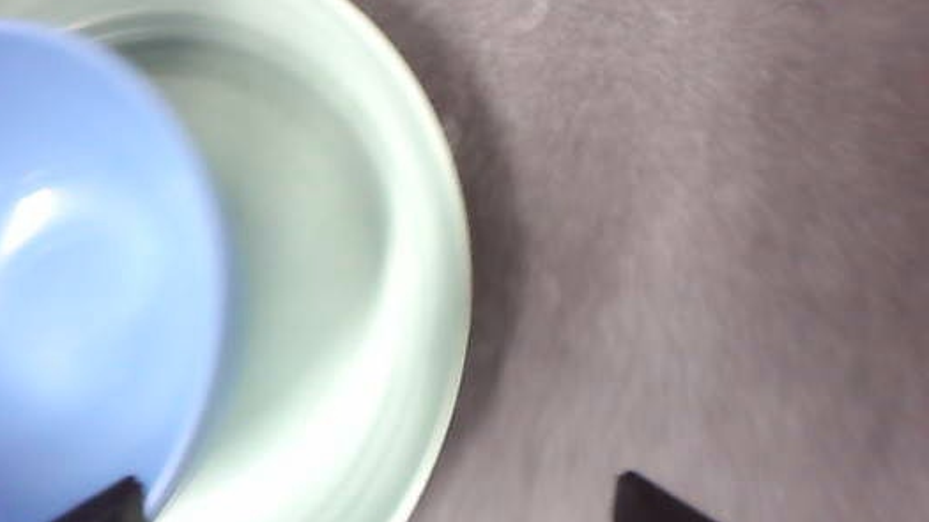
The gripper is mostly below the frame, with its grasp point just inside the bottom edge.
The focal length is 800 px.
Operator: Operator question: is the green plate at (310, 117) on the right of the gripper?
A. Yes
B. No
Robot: B.
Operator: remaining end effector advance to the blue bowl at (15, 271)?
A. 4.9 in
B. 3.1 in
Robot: A.
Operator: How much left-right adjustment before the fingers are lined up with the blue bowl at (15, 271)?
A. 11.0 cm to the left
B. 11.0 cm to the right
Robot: A.
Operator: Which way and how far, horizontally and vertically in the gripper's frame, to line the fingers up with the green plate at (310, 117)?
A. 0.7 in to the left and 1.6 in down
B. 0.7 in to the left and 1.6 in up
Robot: B.
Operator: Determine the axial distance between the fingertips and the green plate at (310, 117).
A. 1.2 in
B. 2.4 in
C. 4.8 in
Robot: C.
